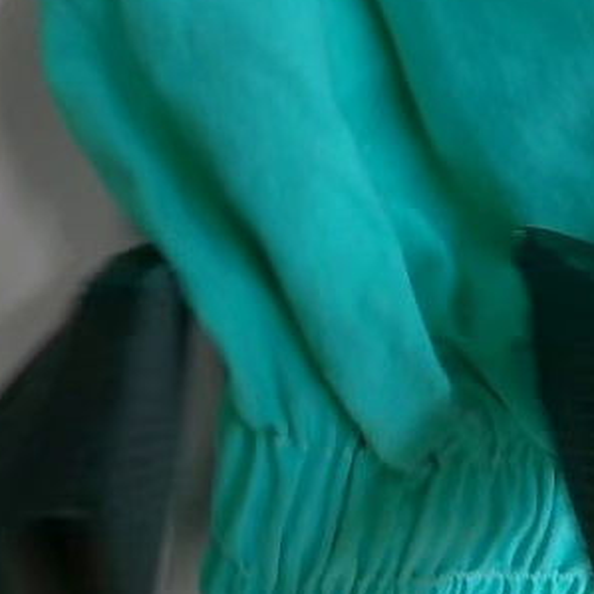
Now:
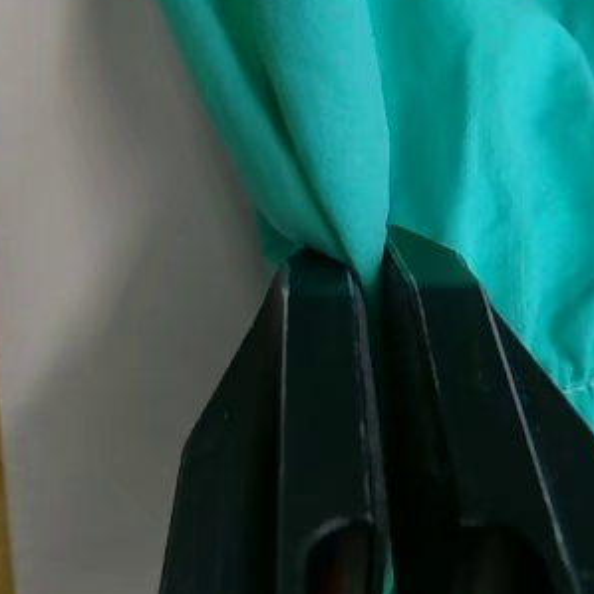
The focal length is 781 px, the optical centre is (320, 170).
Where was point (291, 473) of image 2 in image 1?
on the gripper
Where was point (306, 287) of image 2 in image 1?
on the gripper
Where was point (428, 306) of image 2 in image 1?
on the gripper
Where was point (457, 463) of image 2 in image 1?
on the gripper
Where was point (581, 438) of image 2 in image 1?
on the gripper
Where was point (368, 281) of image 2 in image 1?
on the gripper
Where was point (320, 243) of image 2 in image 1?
on the gripper
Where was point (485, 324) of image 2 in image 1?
on the gripper
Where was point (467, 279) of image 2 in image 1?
on the gripper
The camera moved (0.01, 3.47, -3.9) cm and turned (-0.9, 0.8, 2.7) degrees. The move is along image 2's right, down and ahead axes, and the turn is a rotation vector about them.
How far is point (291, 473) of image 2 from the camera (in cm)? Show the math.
Match in image 1: it moves with the camera, so can't triangulate
Depth ≈ 5.9 cm
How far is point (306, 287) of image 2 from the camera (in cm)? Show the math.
Match in image 1: it moves with the camera, so can't triangulate
Depth ≈ 7.5 cm
